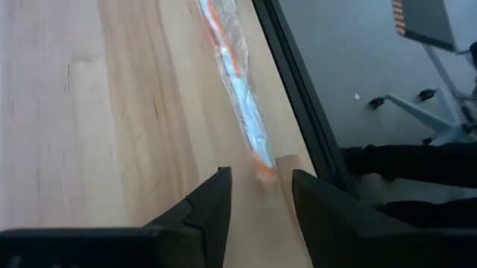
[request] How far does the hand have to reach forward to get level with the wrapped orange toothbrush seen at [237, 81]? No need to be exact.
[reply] 2 inches
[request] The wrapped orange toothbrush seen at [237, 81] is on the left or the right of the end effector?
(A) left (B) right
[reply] (A) left
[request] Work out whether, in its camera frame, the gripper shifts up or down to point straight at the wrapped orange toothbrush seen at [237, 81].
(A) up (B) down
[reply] (A) up
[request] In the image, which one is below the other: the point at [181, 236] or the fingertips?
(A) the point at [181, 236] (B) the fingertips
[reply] (A) the point at [181, 236]
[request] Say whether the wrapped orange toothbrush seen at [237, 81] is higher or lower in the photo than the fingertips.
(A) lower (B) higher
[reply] (B) higher
